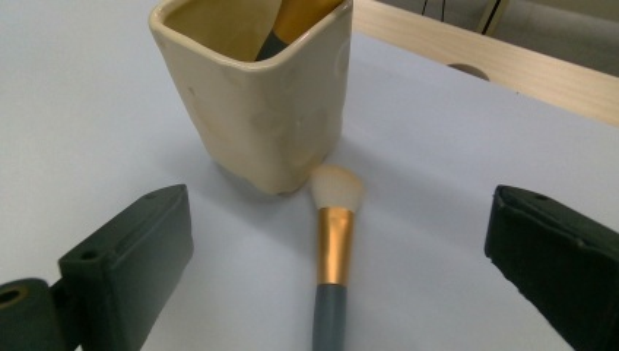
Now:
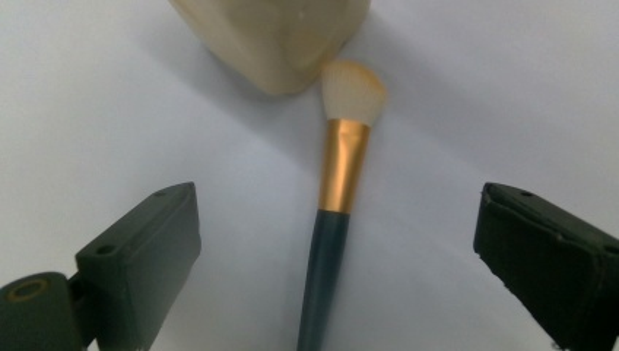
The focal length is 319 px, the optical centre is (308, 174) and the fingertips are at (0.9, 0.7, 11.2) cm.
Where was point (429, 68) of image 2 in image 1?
[393, 170]
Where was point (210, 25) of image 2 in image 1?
[230, 135]
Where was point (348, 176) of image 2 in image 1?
[341, 253]
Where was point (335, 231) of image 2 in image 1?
[335, 300]
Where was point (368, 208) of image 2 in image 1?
[362, 285]
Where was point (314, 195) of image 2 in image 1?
[312, 277]
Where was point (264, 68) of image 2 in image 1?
[268, 166]
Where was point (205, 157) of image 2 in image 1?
[209, 251]
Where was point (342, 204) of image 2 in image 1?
[339, 277]
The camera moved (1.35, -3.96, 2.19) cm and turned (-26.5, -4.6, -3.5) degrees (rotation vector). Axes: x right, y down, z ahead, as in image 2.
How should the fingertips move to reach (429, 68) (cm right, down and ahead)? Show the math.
In image 1: (393, 170)
Lens distortion: small
With the camera's turn undone = (393, 170) rotated by (26.5, 4.6, 3.5) degrees = (439, 15)
Shift in y = 15 - 68 = -53 px
Pixels from centre = 15 - 174 = -159 px
Depth = (focal length * move down - pixels from centre * move ahead) / shift = (319 * (-3.96) - (-159) * 2.19) / (-53) = (-1263.24 - (-348.21)) / (-53) = -915.03 / (-53) = 17.3 cm
Right of the camera = (x - centre x) * depth / focal length = (429 - 308) * 17.3 / 319 = 6.6 cm
Down from the camera = (y - centre y) * depth / focal length = (68 - 174) * 17.3 / 319 = -5.7 cm
Offset = (right, down, depth) - fingertips = (6.6, -5.7, 17.3) - (0.9, 0.7, 11.2) = (5.7, -6.4, 6.1) cm
Would the fingertips close on that exact spot? no
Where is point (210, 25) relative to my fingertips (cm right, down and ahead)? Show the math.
In image 1: (230, 135)
Lens distortion: small
With the camera's turn undone = (230, 135) rotated by (26.5, 4.6, 3.5) degrees = (253, -40)
Shift in y = -40 - 25 = -65 px
Pixels from centre = -40 - 174 = -214 px
Depth = (focal length * move down - pixels from centre * move ahead) / shift = (319 * (-3.96) - (-214) * 2.19) / (-65) = (-1263.24 - (-468.66)) / (-65) = -794.58 / (-65) = 12.2 cm
Right of the camera = (x - centre x) * depth / focal length = (210 - 308) * 12.2 / 319 = -3.7 cm
Down from the camera = (y - centre y) * depth / focal length = (25 - 174) * 12.2 / 319 = -5.7 cm
Offset = (right, down, depth) - fingertips = (-3.7, -5.7, 12.2) - (0.9, 0.7, 11.2) = (-4.6, -6.4, 1.0) cm
Would the fingertips close on that exact spot? no
